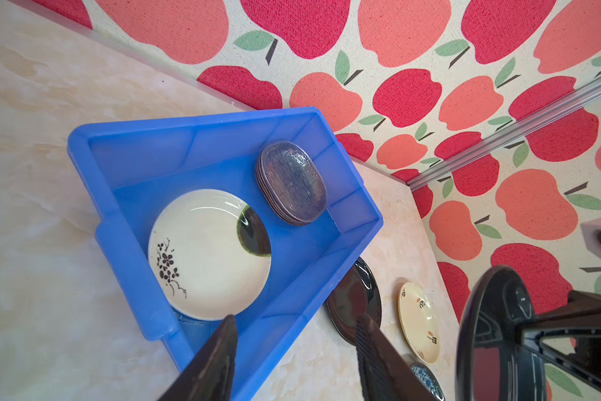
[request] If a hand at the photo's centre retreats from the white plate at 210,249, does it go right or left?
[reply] right
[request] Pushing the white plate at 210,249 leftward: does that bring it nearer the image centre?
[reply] no
